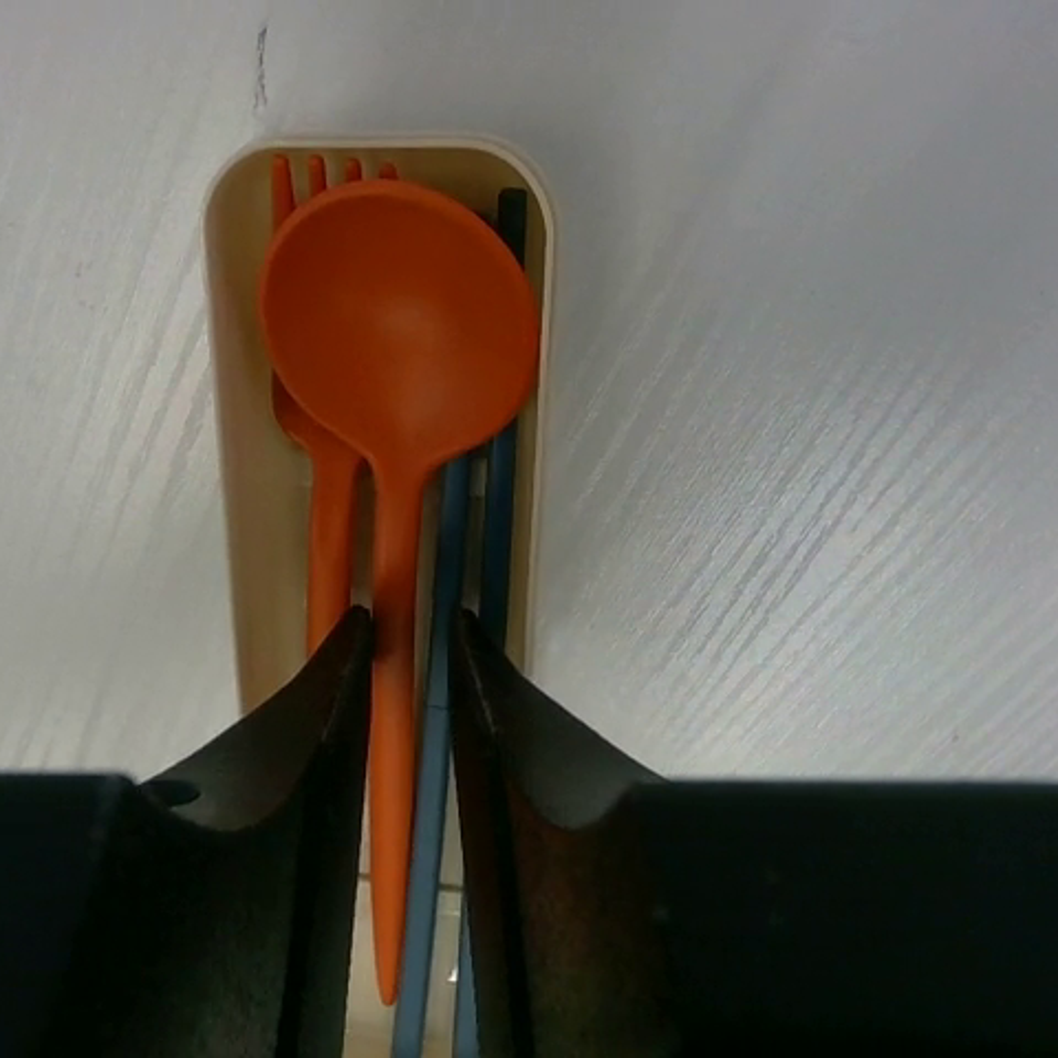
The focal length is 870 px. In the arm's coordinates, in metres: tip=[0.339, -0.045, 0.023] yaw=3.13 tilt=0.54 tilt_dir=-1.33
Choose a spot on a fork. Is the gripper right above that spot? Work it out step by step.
Fork: at (329, 530)
Where the gripper would land: (405, 639)
Offset right in the picture ≈ -0.012 m
Offset up in the picture ≈ 0.020 m
Picture right, in the arm's axes = (cos(yaw), sin(yaw)) = (cos(3.13), sin(3.13)) = (-1.000, 0.012)
Picture up, in the arm's axes = (-sin(yaw), cos(yaw)) = (-0.012, -1.000)
Move = offset right × picture right + offset up × picture up = -0.012 × (-1.000, 0.012) + 0.020 × (-0.012, -1.000) = (0.012, -0.020) m
Goal = tip + move = (0.339, -0.045) + (0.012, -0.020) = (0.351, -0.065) m
Distance to move = √(0.012² + (-0.020)²) = 0.023 m
Lined up (within 0.02 m)? 0.023 ≥ 0.02, so no
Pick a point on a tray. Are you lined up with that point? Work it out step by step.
Tray: at (230, 441)
Where the gripper would land: (405, 639)
Offset right in the picture ≈ -0.029 m
Offset up in the picture ≈ 0.034 m
Picture right, in the arm's axes = (cos(yaw), sin(yaw)) = (cos(3.13), sin(3.13)) = (-1.000, 0.012)
Picture up, in the arm's axes = (-sin(yaw), cos(yaw)) = (-0.012, -1.000)
Move = offset right × picture right + offset up × picture up = -0.029 × (-1.000, 0.012) + 0.034 × (-0.012, -1.000) = (0.029, -0.034) m
Goal = tip + move = (0.339, -0.045) + (0.029, -0.034) = (0.368, -0.079) m
Distance to move = √(0.029² + (-0.034)²) = 0.045 m
Lined up (within 0.02 m)? 0.045 ≥ 0.02, so no
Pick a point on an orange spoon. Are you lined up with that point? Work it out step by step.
Orange spoon: at (402, 331)
Where the gripper would land: (405, 639)
Offset right in the picture ≈ 0.001 m
Offset up in the picture ≈ 0.053 m
Picture right, in the arm's axes = (cos(yaw), sin(yaw)) = (cos(3.13), sin(3.13)) = (-1.000, 0.012)
Picture up, in the arm's axes = (-sin(yaw), cos(yaw)) = (-0.012, -1.000)
Move = offset right × picture right + offset up × picture up = 0.001 × (-1.000, 0.012) + 0.053 × (-0.012, -1.000) = (-0.002, -0.053) m
Goal = tip + move = (0.339, -0.045) + (-0.002, -0.053) = (0.337, -0.098) m
Distance to move = √((-0.002)² + (-0.053)²) = 0.053 m
Lined up (within 0.02 m)? 0.053 ≥ 0.02, so no
